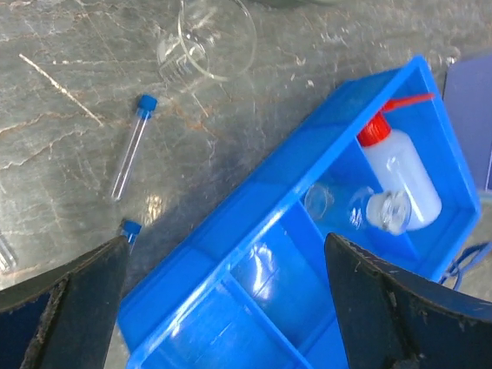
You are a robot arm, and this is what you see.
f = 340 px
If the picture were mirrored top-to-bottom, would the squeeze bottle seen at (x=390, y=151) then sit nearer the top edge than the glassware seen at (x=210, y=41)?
yes
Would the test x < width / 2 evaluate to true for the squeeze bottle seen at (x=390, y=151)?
no
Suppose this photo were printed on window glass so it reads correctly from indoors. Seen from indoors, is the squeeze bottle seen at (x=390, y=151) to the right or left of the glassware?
right
